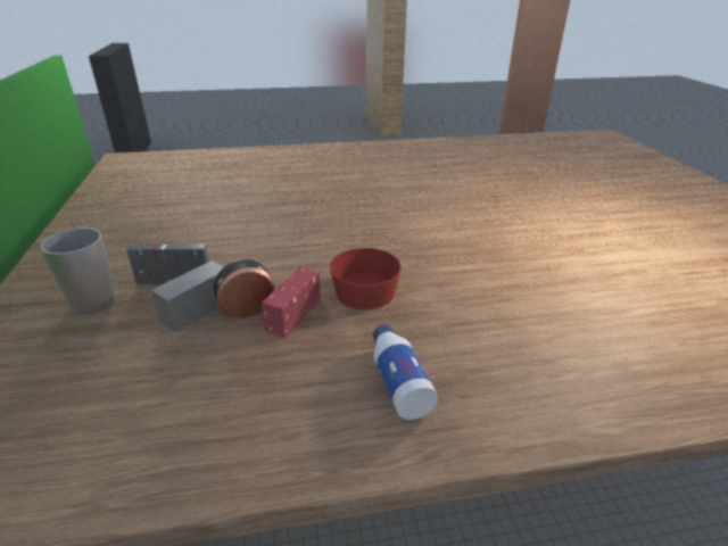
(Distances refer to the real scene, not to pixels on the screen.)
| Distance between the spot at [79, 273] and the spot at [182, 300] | 151 mm |
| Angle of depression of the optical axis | 33 deg |
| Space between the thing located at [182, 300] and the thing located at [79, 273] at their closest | 89 mm |
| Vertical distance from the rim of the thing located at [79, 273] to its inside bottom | 108 mm |
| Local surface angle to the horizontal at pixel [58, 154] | 90 deg |
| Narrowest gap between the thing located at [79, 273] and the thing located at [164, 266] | 32 mm |
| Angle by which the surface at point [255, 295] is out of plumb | 0 deg |
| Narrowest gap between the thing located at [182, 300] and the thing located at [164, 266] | 24 mm |
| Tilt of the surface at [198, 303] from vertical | 0 deg |
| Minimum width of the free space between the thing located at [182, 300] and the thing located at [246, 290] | 10 mm |
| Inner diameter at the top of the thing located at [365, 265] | 109 mm |
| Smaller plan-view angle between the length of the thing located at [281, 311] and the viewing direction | 24 deg |
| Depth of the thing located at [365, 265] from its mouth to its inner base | 45 mm |
